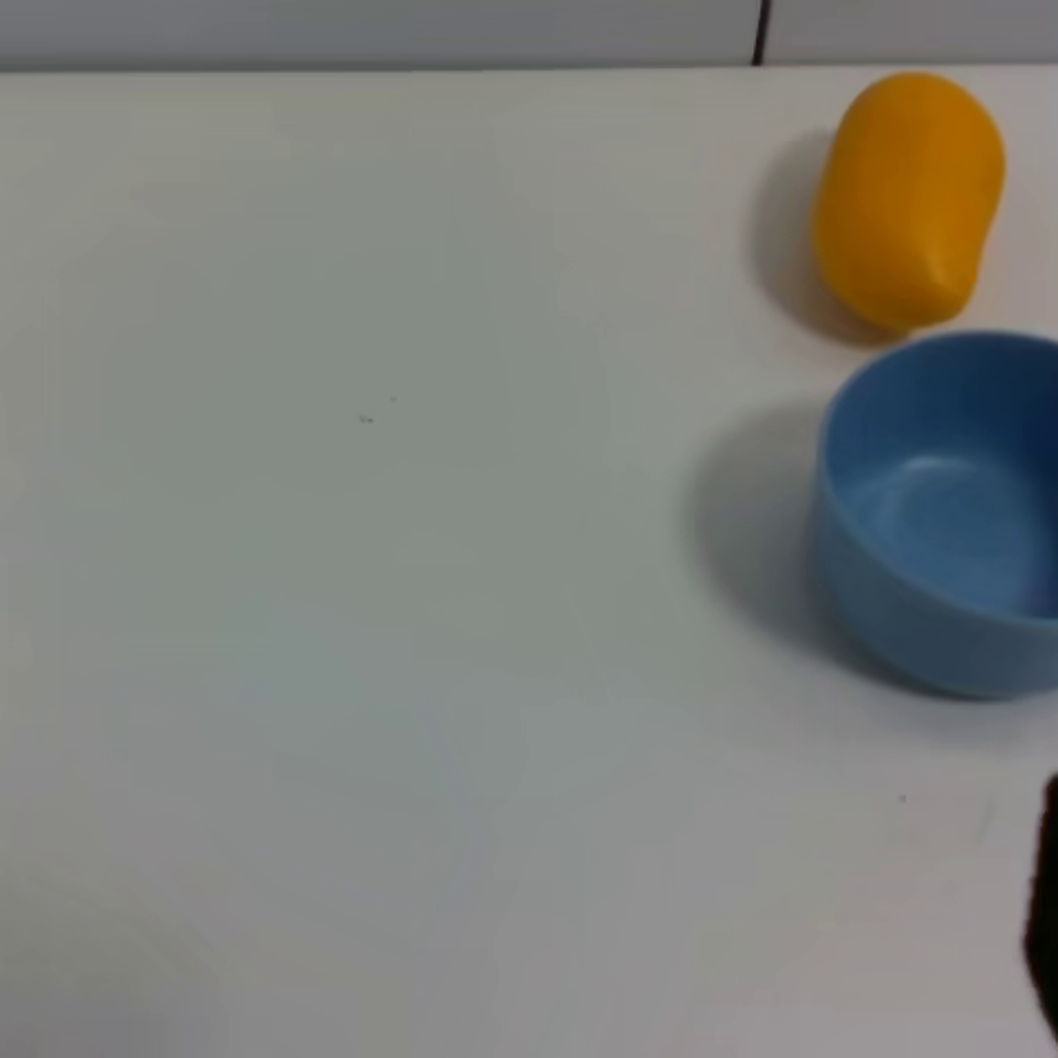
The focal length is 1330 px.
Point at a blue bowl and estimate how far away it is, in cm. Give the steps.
Position in the image: (975, 508)
Endpoints: (963, 331), (963, 695)
Apparent size = 695 - 331 = 364 px
Real size ≈ 11.6 cm
Depth = focal length × real size / apparent size = 1330 × 11.6 / 364 = 42.4 cm
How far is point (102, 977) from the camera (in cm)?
37.2
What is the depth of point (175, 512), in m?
0.470
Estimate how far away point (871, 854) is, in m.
0.386
